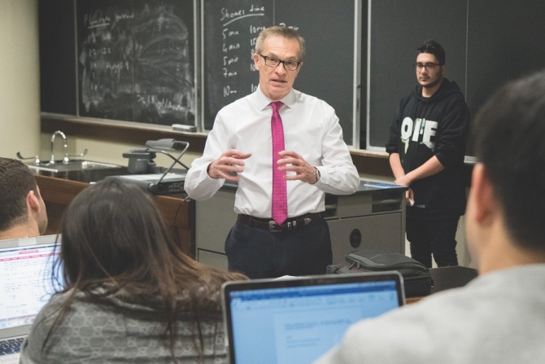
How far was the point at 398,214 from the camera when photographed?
13.6 ft

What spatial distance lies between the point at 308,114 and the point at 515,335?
2584mm

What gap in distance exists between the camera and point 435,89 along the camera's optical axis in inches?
170

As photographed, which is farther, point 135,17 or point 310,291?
point 135,17

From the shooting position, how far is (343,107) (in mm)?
5128

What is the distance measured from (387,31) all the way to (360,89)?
0.40 m

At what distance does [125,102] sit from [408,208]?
3257 mm

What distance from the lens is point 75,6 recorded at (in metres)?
7.35

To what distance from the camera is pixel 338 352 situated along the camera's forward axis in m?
0.71

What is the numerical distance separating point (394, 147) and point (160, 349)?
10.6ft

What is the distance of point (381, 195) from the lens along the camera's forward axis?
4.10 metres

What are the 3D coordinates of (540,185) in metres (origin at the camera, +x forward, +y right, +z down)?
(0.71, 0.23, 0.00)

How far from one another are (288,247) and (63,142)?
5.23 meters

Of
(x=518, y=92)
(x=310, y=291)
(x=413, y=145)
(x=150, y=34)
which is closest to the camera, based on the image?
(x=518, y=92)

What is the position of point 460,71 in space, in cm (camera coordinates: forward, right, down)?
(449, 103, -61)

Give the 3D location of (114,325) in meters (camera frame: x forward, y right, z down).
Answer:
(1.48, -0.28, 0.26)

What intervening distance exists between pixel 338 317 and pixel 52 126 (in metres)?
6.91

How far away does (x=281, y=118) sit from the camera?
320 cm

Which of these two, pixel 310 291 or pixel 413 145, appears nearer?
pixel 310 291

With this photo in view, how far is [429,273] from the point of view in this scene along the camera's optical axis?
2516 mm

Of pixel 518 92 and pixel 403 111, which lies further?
pixel 403 111

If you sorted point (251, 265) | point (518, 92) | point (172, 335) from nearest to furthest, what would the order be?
1. point (518, 92)
2. point (172, 335)
3. point (251, 265)

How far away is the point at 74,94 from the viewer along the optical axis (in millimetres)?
7467
